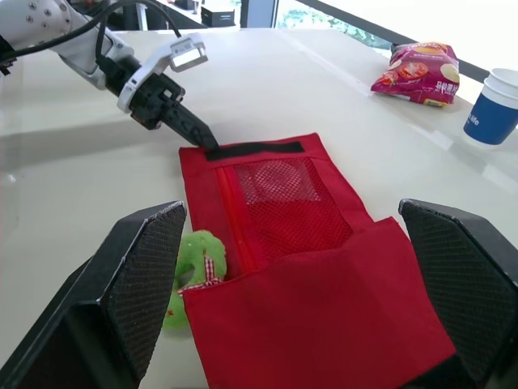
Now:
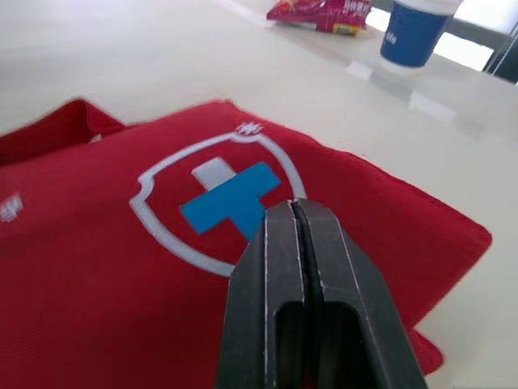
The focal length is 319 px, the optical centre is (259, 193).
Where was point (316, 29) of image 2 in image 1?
[410, 100]
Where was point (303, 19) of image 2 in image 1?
[401, 93]
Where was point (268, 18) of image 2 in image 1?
[372, 89]
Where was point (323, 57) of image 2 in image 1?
[415, 127]
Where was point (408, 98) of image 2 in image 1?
[482, 169]
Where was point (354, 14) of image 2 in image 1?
[444, 92]
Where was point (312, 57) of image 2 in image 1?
[406, 127]
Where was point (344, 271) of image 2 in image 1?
on the gripper
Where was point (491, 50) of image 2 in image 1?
out of view
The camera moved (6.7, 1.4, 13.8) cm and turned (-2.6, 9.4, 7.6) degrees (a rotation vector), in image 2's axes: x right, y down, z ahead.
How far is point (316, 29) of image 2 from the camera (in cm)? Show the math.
In image 1: (410, 100)
Lens distortion: small
With the camera's turn undone = (410, 100) rotated by (2.6, -9.4, -7.6) degrees = (338, 75)
Shift in y = 75 - 29 = 46 px
Pixels from centre = 75 - 193 = -118 px
Depth = (focal length * move down - pixels from centre * move ahead) / shift = (319 * 1.4 - (-118) * 13.8) / 46 = (446.6 - (-1628.4)) / 46 = 2075 / 46 = 45.1 cm
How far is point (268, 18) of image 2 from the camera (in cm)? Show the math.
In image 1: (372, 89)
Lens distortion: small
With the camera's turn undone = (372, 89) rotated by (2.6, -9.4, -7.6) degrees = (302, 67)
Shift in y = 67 - 18 = 49 px
Pixels from centre = 67 - 193 = -126 px
Depth = (focal length * move down - pixels from centre * move ahead) / shift = (319 * 1.4 - (-126) * 13.8) / 49 = (446.6 - (-1738.8)) / 49 = 2185.4 / 49 = 44.6 cm
